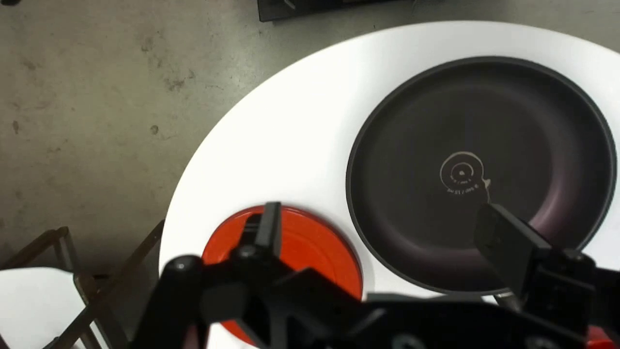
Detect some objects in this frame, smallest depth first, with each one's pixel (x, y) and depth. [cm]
1. black frying pan: [456, 137], 47.9 cm
2. red object: [308, 241], 54.1 cm
3. white chair: [40, 308], 116.4 cm

